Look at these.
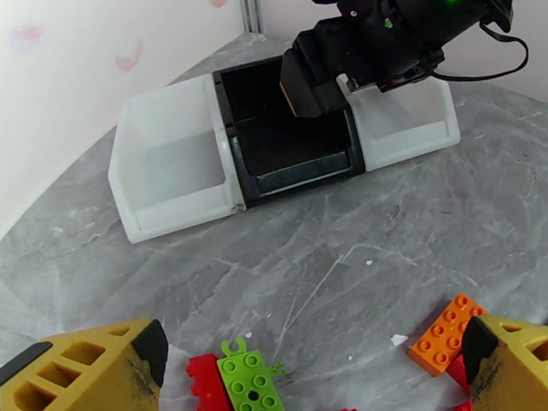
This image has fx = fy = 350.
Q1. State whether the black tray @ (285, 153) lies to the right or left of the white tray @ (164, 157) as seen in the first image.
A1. Right.

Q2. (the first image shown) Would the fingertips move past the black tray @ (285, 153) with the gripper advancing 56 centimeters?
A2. Yes.

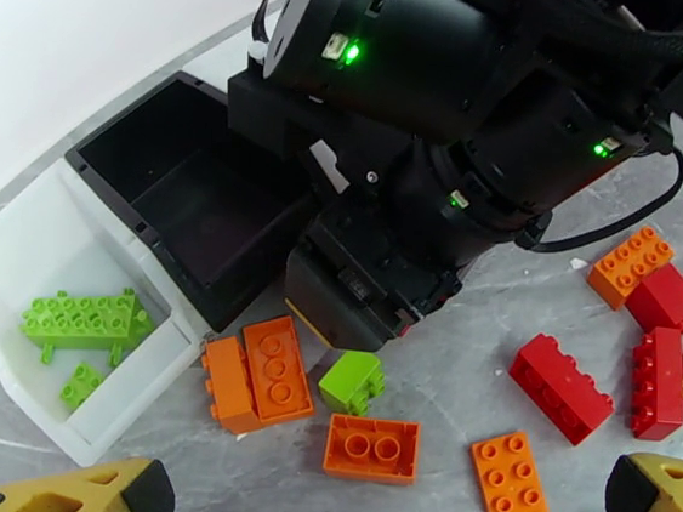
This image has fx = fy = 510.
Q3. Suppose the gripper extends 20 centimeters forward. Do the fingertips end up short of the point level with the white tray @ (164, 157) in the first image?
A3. Yes.

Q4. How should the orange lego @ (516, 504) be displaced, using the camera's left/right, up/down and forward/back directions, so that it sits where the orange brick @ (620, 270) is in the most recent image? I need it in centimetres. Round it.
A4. Right: 9 centimeters, up: 12 centimeters and forward: 8 centimeters.

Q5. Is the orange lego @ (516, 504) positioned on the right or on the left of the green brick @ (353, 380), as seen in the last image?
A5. Right.

